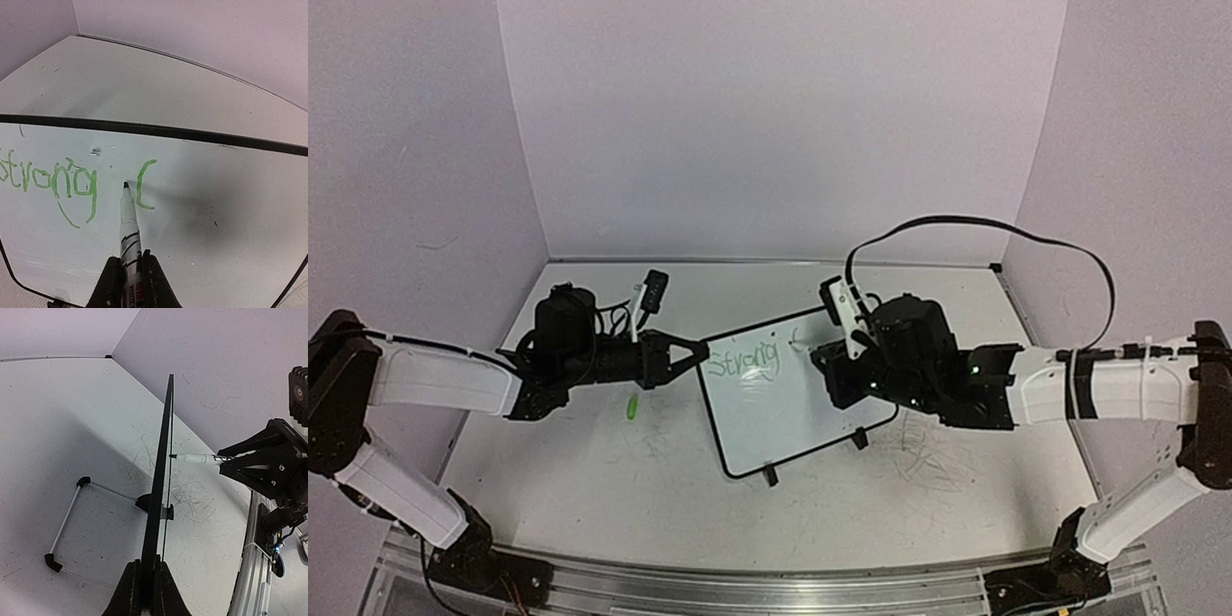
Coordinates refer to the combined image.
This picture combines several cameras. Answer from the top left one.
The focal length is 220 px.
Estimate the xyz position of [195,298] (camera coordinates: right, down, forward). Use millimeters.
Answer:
(42, 132, 173)

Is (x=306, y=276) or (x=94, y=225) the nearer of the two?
(x=94, y=225)

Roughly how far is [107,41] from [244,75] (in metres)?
0.448

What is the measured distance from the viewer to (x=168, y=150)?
5.07 inches

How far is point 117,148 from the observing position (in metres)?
0.131

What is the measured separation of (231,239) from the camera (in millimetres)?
147

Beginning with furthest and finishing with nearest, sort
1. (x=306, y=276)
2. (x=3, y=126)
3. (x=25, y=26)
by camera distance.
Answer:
(x=25, y=26) > (x=306, y=276) > (x=3, y=126)

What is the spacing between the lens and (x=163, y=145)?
5.04 inches

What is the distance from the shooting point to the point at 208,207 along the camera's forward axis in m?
0.139

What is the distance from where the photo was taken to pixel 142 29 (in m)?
0.584

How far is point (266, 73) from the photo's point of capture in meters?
0.481

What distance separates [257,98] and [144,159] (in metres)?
0.430

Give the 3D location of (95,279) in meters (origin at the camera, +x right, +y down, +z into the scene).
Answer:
(-0.051, 0.117, 0.178)

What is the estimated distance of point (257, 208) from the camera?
0.137m

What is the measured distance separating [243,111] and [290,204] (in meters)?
0.334

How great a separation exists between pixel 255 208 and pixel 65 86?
1.587 feet

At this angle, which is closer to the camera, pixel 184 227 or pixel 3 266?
pixel 184 227

